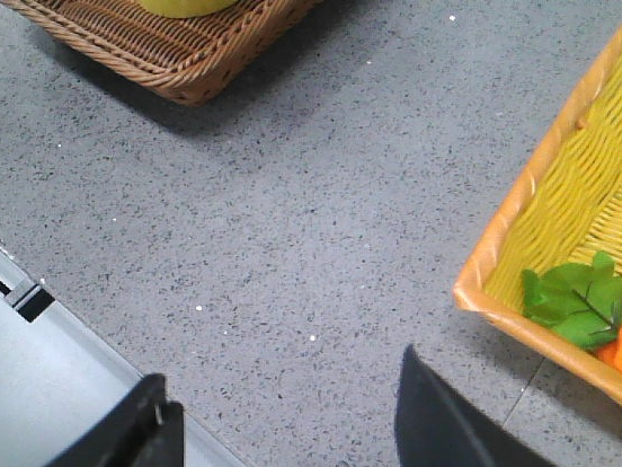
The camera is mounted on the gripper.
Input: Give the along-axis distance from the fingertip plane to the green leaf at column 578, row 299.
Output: approximately 6.0 inches
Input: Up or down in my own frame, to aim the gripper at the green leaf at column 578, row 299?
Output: down
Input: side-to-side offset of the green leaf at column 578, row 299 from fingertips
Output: 5.7 inches to the right
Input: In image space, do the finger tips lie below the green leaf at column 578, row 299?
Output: yes
